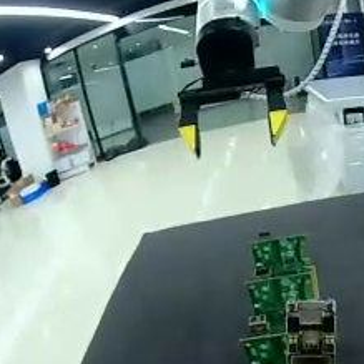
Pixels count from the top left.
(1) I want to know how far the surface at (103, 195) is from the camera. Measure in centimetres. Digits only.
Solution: 457.1
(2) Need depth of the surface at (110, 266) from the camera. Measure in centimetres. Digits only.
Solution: 267.4
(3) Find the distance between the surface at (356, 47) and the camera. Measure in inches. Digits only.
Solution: 170.4
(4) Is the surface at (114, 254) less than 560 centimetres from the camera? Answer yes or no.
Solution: Yes
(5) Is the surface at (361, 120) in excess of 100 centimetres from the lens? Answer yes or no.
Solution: Yes
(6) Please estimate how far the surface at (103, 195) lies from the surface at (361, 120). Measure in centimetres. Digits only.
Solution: 331.7
